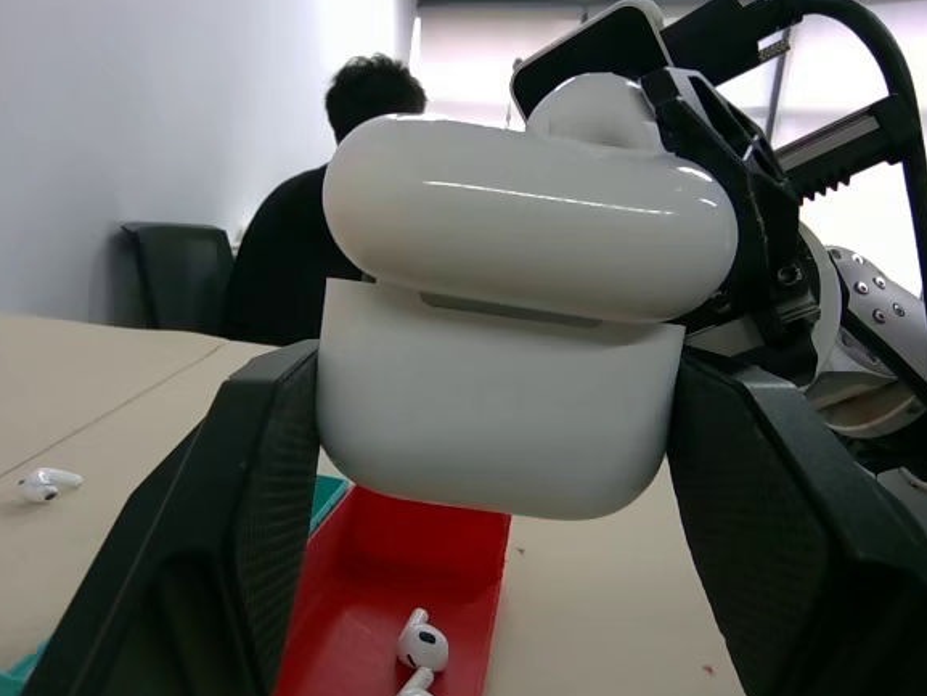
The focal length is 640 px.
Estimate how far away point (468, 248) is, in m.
0.08
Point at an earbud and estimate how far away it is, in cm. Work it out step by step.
Location: (421, 642)
Endpoints: (401, 636), (447, 643)
Apparent size = √((447 − 401)² + (643 − 636)²) = 47 px
Real size ≈ 1.7 cm
Distance from the camera = focal length × real size / apparent size = 640 × 1.7 / 47 = 23.1 cm
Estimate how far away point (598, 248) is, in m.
0.08
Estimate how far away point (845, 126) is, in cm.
15.7
